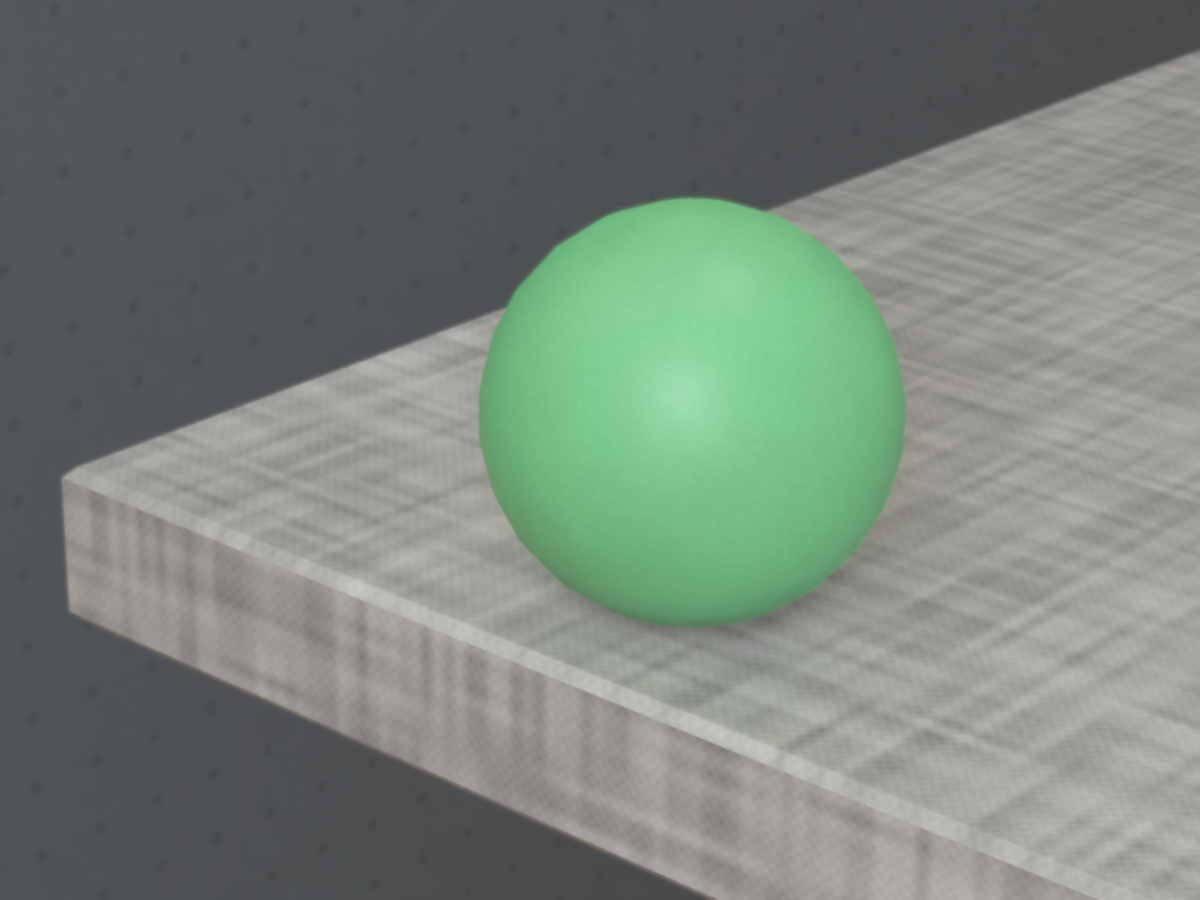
How far into the scene is the point at (1161, 831), counting from the camera in inches? Round it. Tell me briefly.
It's 18 inches away.
I'd like the distance from the camera to the point at (631, 492). In inches, please. Round it. Tell me briefly.
That's 19 inches.
Compute the depth of the ball seen at (692, 412) in camera coordinates. In inches, please. Round it. Tell me briefly.
It's about 19 inches away.
What's the depth to the point at (481, 16) in inches? Round it. Tell me briefly.
Depth: 41 inches.
Looking at this photo, what's the depth of the point at (839, 286) in inches? Round it. Tell me briefly.
It's roughly 19 inches from the lens.
